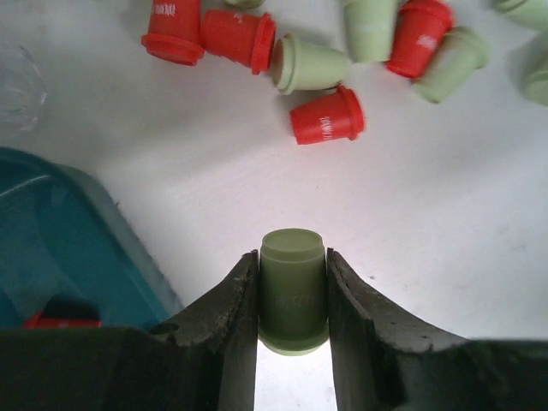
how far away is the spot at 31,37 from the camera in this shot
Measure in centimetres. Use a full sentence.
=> Seen from the camera, the spot at 31,37 lies at a depth of 20.3 cm.
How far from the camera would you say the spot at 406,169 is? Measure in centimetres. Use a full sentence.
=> Relative to the camera, the spot at 406,169 sits at a depth of 25.2 cm.
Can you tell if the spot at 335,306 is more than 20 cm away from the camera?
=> no
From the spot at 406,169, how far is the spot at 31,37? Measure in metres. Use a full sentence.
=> Measured point to point, the spot at 406,169 and the spot at 31,37 are 0.264 m apart.
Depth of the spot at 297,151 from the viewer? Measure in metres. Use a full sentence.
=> The spot at 297,151 has a depth from the camera of 0.239 m.
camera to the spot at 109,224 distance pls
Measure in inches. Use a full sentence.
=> The spot at 109,224 has a depth from the camera of 6.7 in.
